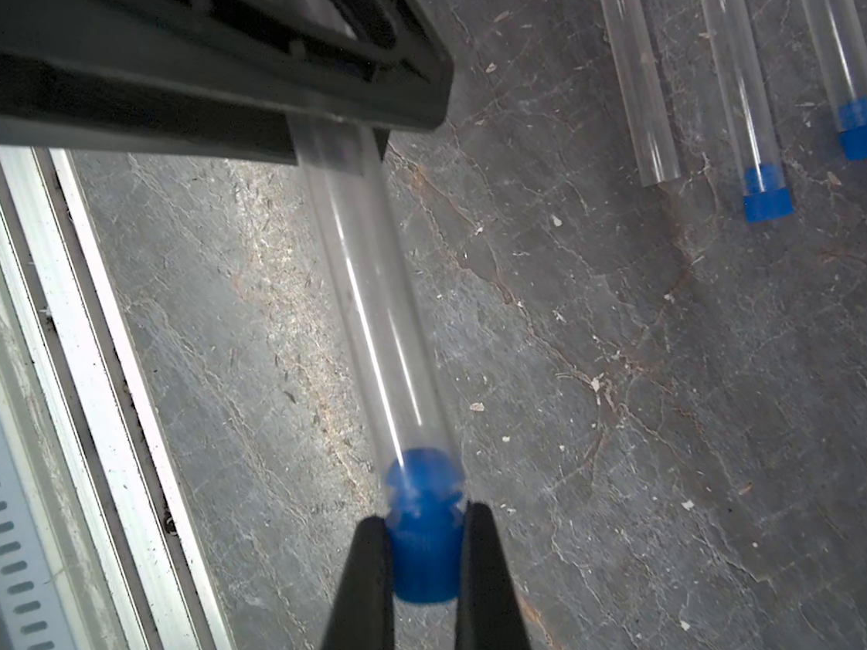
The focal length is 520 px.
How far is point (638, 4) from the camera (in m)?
0.217
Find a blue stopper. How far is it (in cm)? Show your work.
Pixel: (423, 476)
Opposite edges: (387, 526), (462, 524)
Size in pixels = sqrt((462 - 387)^2 + (526 - 524)^2) = 75 px
Real size: about 1.2 cm
Depth = focal length * real size / size in pixels = 520 * 1.2 / 75 = 8.3 cm
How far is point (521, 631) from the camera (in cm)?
7.1
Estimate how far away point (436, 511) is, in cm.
8.5
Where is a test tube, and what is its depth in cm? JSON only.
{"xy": [866, 135], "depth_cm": 20.4}
